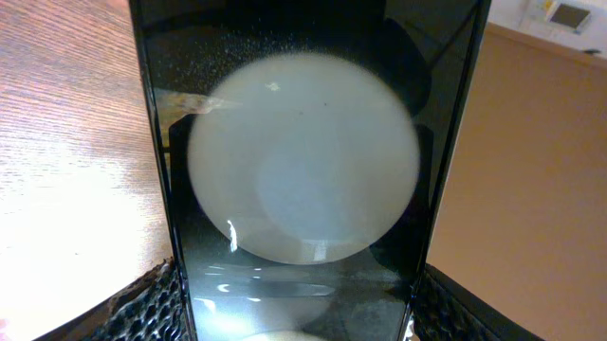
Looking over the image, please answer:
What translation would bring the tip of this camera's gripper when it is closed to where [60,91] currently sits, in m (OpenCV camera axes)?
(-0.144, -0.081, 0.086)

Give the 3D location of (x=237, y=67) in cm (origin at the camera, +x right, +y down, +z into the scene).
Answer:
(-1.5, -2.4, 7.0)

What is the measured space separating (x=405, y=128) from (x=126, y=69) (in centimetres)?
20.0

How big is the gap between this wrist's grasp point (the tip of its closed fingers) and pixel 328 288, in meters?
0.009

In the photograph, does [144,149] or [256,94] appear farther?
[144,149]

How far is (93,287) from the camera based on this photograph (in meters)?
0.290

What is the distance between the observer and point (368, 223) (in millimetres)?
87

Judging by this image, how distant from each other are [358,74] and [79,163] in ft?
0.729

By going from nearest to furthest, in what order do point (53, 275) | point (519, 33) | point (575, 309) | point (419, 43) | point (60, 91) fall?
point (419, 43), point (60, 91), point (53, 275), point (575, 309), point (519, 33)

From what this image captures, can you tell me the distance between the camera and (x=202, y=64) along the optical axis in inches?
2.77

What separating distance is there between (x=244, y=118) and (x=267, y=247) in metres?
0.038

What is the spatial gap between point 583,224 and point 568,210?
3.9 centimetres

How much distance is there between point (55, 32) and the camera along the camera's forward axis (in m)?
0.165

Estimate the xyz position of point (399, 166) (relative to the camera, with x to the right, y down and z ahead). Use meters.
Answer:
(0.025, -0.001, 0.081)

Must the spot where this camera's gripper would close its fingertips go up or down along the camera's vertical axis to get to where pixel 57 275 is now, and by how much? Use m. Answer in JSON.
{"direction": "down", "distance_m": 0.052}

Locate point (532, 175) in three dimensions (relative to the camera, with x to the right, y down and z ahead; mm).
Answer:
(540, 11, 722)

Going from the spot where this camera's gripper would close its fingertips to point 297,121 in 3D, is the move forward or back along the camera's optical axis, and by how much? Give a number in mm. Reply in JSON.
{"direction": "back", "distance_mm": 19}

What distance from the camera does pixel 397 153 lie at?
80 mm

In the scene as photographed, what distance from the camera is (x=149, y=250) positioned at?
325 mm

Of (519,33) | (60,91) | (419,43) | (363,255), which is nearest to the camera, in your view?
(419,43)

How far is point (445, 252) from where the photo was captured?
80.1 centimetres

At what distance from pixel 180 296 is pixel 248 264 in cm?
2.1

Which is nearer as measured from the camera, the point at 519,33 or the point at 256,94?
the point at 256,94

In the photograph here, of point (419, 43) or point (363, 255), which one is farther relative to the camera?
point (363, 255)

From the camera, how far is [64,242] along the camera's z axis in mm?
239

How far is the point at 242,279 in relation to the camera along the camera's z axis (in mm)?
94
